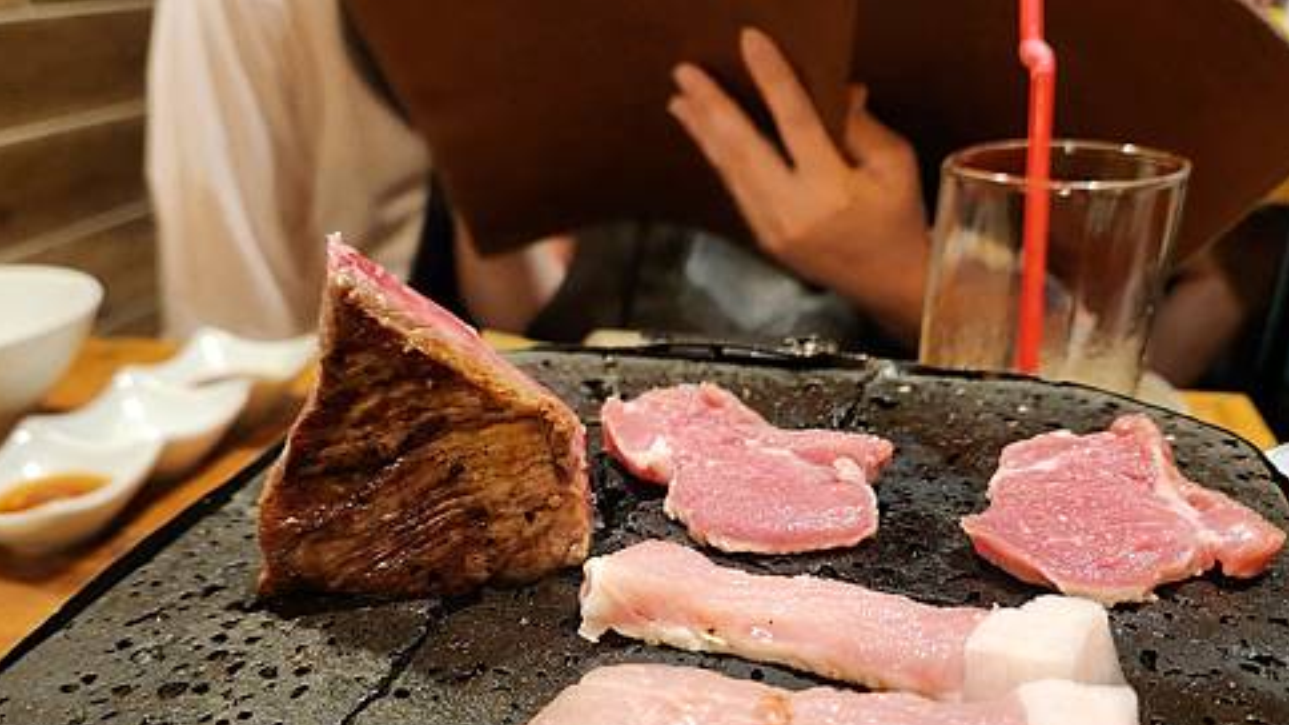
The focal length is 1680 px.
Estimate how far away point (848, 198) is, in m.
0.537
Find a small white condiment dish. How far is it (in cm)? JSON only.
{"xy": [33, 467], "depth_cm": 52.4}
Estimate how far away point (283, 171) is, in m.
0.720
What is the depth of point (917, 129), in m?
0.525
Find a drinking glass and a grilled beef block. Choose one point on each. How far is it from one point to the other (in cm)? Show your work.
Drinking glass: pixel (1079, 259), depth ≈ 45.4 cm
Grilled beef block: pixel (419, 457), depth ≈ 34.0 cm
Difference in the image plane ≈ 17.6 cm
Depth difference = 45.4 - 34.0 = 11.4 cm
Total distance = √(difference in the image plane² + depth difference²) = √(17.6² + 11.4²) = 21.0 cm
